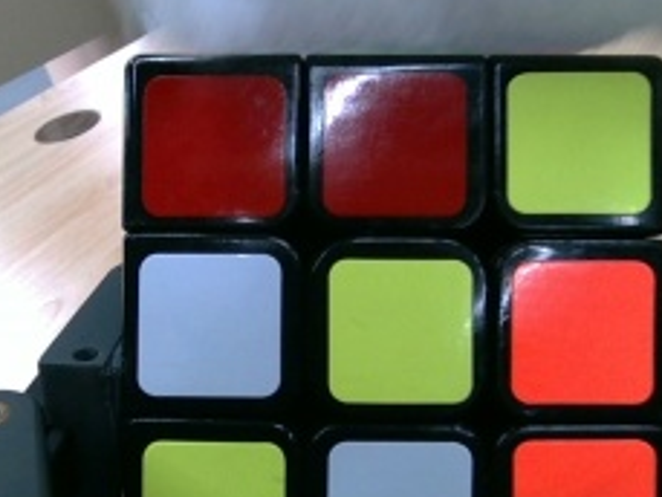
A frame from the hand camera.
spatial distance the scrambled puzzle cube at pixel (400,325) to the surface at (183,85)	1.4 inches.
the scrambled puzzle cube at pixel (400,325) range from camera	2.8 inches.
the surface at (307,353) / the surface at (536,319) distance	1.0 inches.
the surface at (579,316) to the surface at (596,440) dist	0.6 inches.
